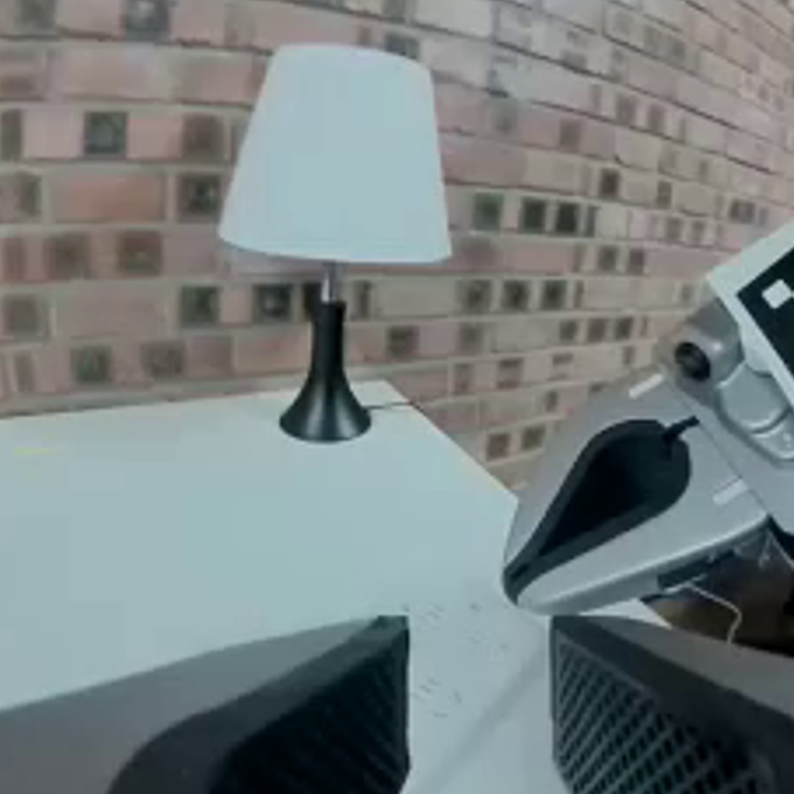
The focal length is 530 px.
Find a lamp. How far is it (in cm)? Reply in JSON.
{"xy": [330, 218], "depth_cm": 40.0}
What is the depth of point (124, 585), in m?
0.29
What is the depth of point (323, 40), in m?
0.50
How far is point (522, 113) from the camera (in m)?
0.65
